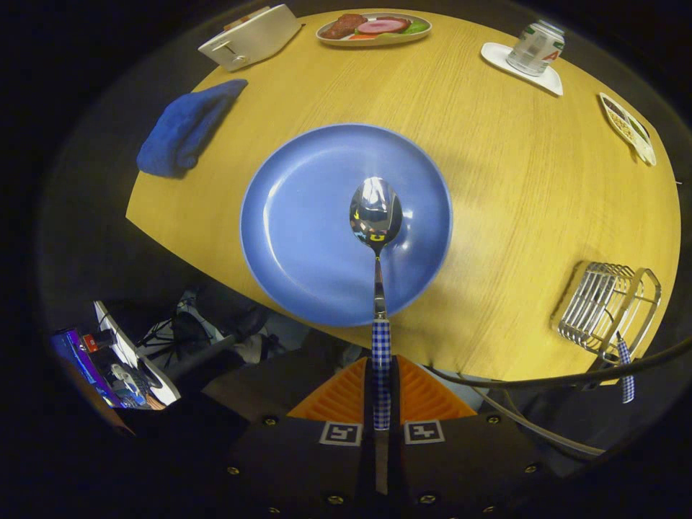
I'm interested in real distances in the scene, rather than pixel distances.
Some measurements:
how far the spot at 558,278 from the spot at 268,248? roughly 0.320 m
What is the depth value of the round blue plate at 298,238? 0.240 m from the camera.
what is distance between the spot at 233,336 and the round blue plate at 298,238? 0.632 m
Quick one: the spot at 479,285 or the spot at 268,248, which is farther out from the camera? My answer is the spot at 268,248.
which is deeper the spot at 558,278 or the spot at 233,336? Looks like the spot at 233,336.
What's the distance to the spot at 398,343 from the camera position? Roughly 0.232 m.
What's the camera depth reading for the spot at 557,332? Its depth is about 0.165 m.
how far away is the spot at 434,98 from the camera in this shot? It's 0.202 m away.
